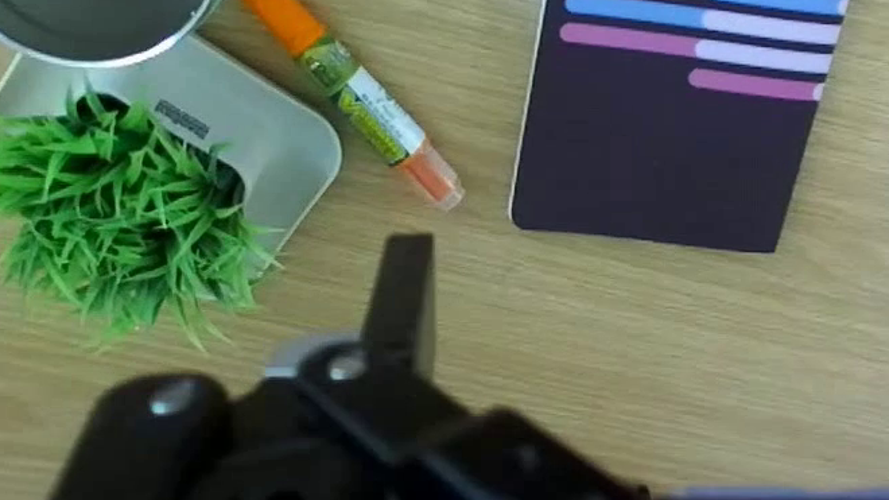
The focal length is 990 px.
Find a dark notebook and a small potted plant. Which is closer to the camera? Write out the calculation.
Dark notebook: at (659, 162), depth ~ 44.8 cm
Small potted plant: at (120, 214), depth ~ 37.3 cm
Comparison: 37.3 < 44.8
Answer: small potted plant
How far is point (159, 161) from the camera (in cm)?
37.2
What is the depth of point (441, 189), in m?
0.441
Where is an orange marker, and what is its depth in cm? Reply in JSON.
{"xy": [356, 93], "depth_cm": 41.7}
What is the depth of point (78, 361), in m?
0.492
